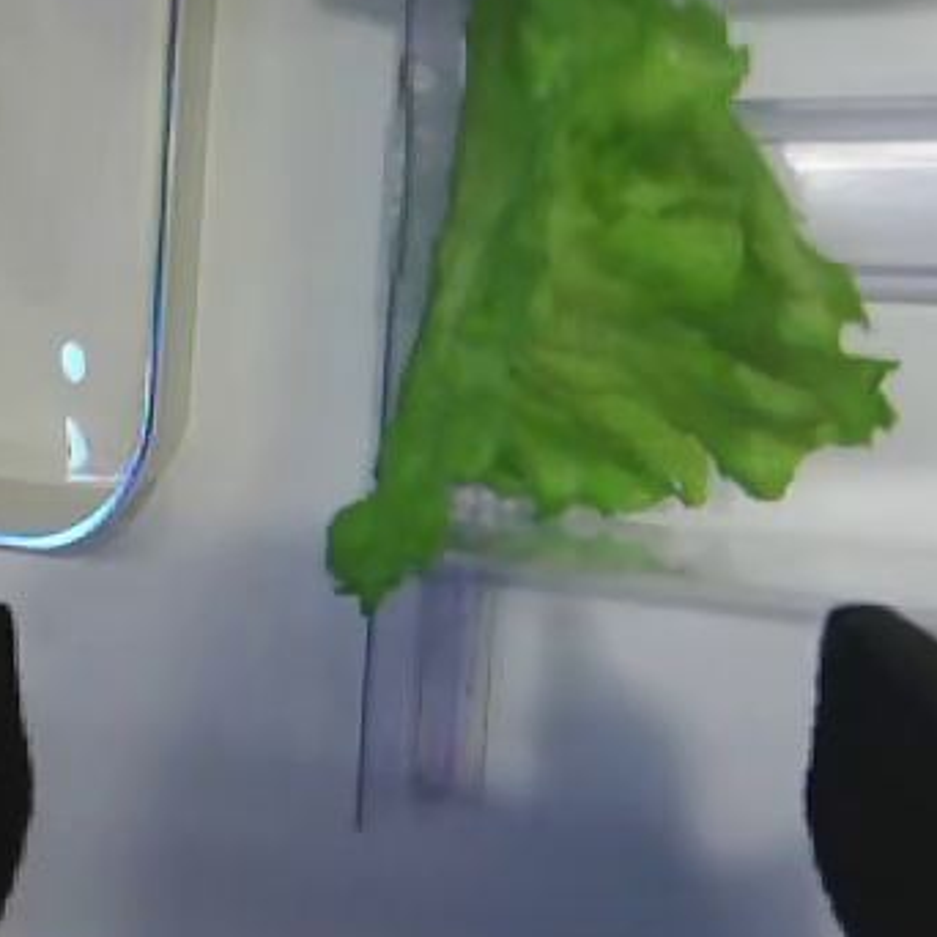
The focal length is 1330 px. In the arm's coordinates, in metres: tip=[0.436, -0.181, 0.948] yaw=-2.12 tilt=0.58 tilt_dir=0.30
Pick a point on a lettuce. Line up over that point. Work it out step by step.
Lettuce: pixel (615, 247)
Spot straight below the gripper: (745, 530)
Error right in the picture ~ -0.002 m
Error up in the picture ~ 0.046 m
Picture right, in the arm's axes = (cos(yaw), sin(yaw)) = (cos(-2.12), sin(-2.12)) = (-0.522, -0.853)
Picture up, in the arm's axes = (-sin(yaw), cos(yaw)) = (0.853, -0.522)
Move = error right * picture right + error up * picture up = -0.002 * (-0.522, -0.853) + 0.046 * (0.853, -0.522) = (0.040, -0.022) m
Goal = tip + move = (0.436, -0.181) + (0.040, -0.022) = (0.476, -0.203) m
Length of the move = sqrt(0.040**2 + (-0.022)**2) = 0.046 m
Lined up already (within 0.02 m)? 0.046 >= 0.02, so no
